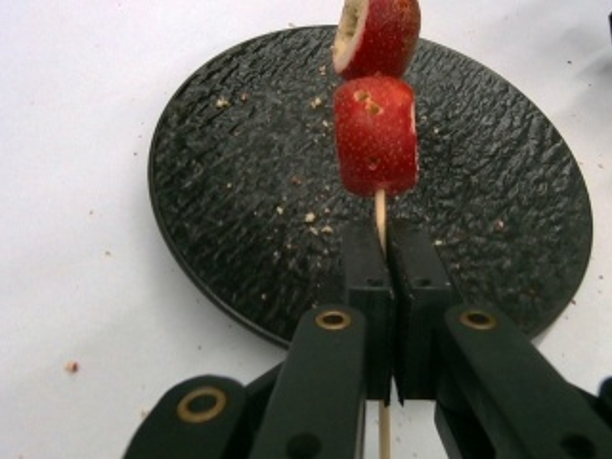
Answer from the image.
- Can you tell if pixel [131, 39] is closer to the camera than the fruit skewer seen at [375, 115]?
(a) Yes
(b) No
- (b) No
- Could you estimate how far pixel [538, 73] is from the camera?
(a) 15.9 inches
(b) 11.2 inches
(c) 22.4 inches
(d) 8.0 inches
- (b) 11.2 inches
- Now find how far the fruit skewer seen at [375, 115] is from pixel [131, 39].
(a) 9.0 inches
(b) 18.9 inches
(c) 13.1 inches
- (a) 9.0 inches
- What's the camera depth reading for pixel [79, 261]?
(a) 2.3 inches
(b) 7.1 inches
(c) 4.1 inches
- (b) 7.1 inches
